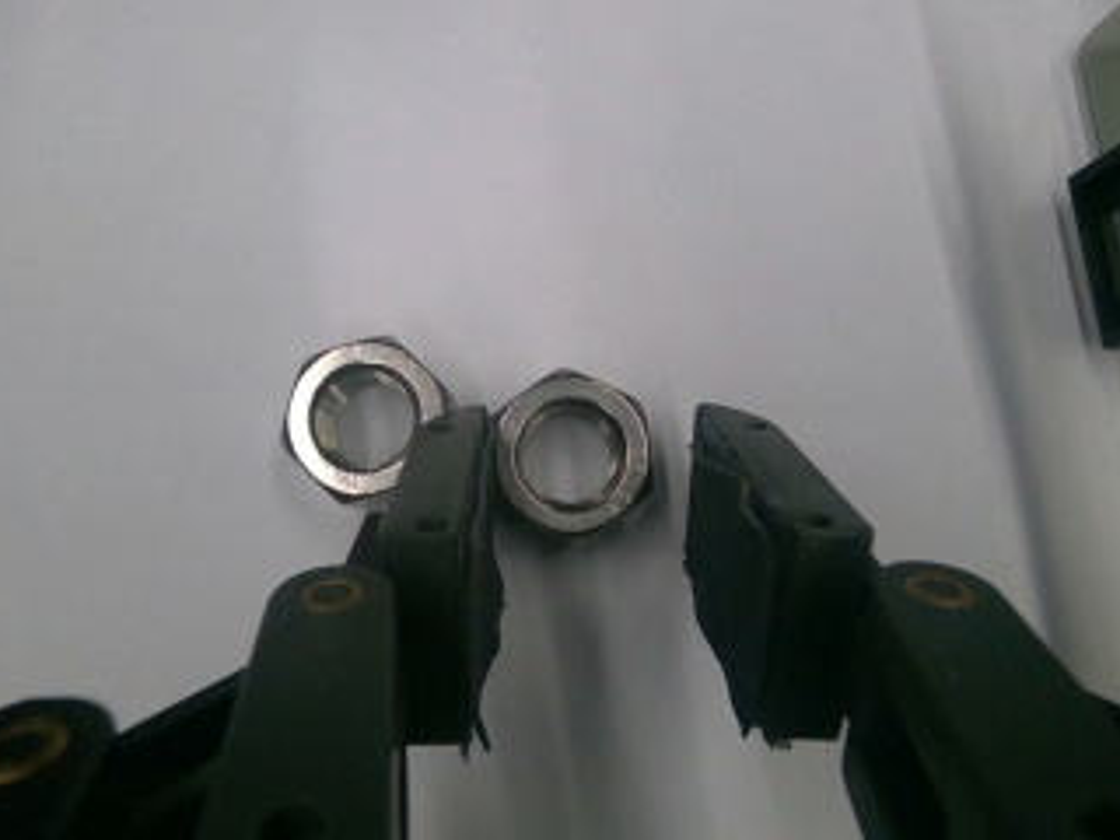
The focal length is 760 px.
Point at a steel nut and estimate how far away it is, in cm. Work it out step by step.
Location: (568, 393)
Endpoints: (572, 372), (572, 533)
Size in the image = 533 − 372 = 161 px
Real size ≈ 1.9 cm
Distance from the camera = focal length × real size / size in the image = 760 × 1.9 / 161 = 9.0 cm
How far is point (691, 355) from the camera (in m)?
0.11
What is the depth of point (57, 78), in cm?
12.0
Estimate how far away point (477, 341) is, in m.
0.12
